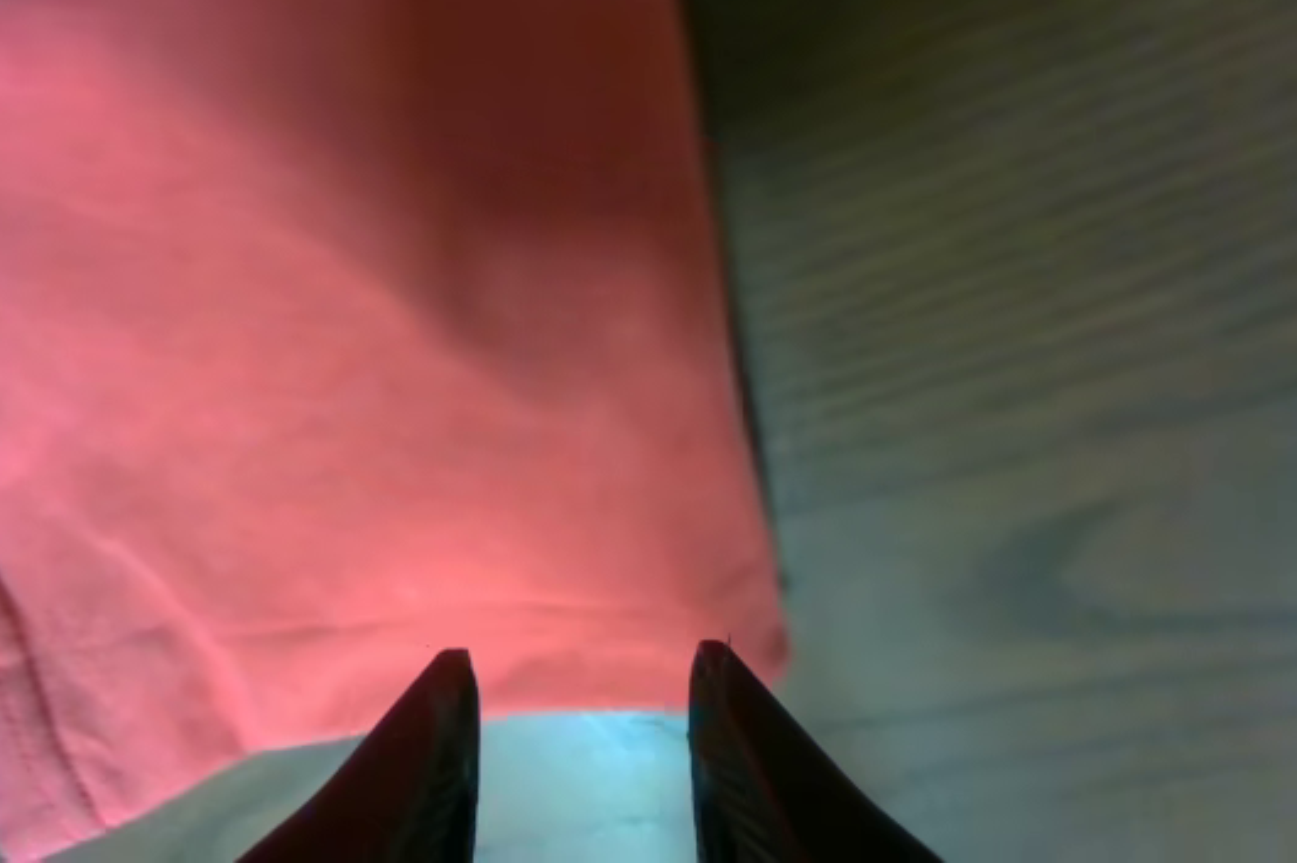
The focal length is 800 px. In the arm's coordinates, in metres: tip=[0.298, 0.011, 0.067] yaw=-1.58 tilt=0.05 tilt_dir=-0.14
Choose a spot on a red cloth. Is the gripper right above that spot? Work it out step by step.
Red cloth: at (273, 418)
Going straight down, the gripper lands at: (578, 447)
Error right in the image ≈ -0.062 m
Error up in the image ≈ 0.006 m
Image right, in the arm's axes = (cos(yaw), sin(yaw)) = (cos(-1.58), sin(-1.58)) = (-0.009, -1.000)
Image up, in the arm's axes = (-sin(yaw), cos(yaw)) = (1.000, -0.009)
Move = error right · image right + error up · image up = -0.062 · (-0.009, -1.000) + 0.006 · (1.000, -0.009) = (0.007, 0.062) m
New position = tip + move = (0.298, 0.011) + (0.007, 0.062) = (0.305, 0.073) m
Length of the move = √(0.007² + 0.062²) = 0.062 m
Lined up (within 0.02 m)? 0.062 ≥ 0.02, so no
